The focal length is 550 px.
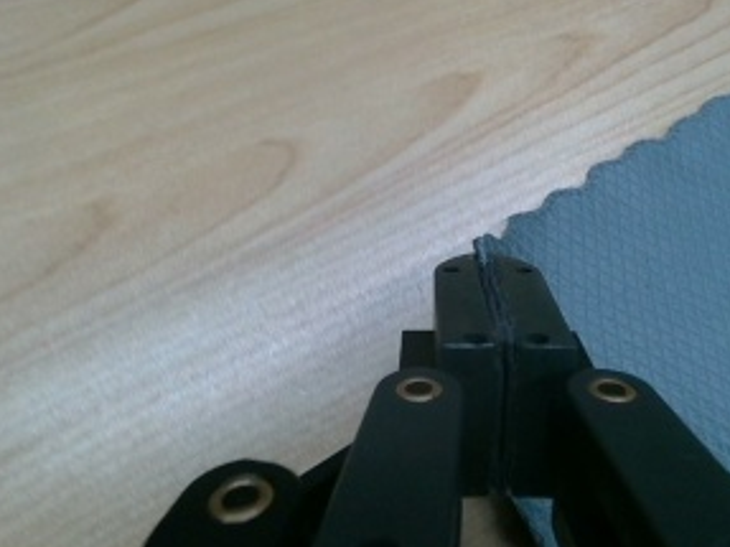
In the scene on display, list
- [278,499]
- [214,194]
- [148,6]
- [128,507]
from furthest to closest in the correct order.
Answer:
[148,6], [214,194], [128,507], [278,499]

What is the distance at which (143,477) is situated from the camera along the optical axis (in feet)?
0.339

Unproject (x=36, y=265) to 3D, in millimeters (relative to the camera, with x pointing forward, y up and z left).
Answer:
(121, 2, 67)

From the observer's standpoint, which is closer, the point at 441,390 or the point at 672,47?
the point at 441,390

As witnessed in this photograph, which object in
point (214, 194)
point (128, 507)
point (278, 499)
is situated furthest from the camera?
point (214, 194)

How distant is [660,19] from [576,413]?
13.7cm

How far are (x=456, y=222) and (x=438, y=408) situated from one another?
2.54 inches

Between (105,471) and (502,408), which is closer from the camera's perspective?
(502,408)

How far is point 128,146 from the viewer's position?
0.133m

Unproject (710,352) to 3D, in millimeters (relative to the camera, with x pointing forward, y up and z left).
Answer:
(91, -14, -61)

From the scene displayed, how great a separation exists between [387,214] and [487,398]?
5.9 cm

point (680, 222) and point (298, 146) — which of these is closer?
point (680, 222)

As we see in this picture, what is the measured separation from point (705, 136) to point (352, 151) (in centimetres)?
8.3

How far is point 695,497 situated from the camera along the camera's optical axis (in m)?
0.051

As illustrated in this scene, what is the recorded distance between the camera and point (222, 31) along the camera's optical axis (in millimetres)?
147

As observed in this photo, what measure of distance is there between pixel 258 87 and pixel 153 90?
0.025m

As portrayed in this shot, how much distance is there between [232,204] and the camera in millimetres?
126

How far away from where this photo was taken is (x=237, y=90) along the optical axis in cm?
13.9

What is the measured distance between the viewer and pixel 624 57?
143mm

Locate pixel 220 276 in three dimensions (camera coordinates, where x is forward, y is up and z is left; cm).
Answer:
(11.9, -0.1, 3.0)

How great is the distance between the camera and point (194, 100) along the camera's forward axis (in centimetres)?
13.8

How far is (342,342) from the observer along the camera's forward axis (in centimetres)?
11.2

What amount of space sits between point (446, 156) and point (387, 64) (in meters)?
0.032
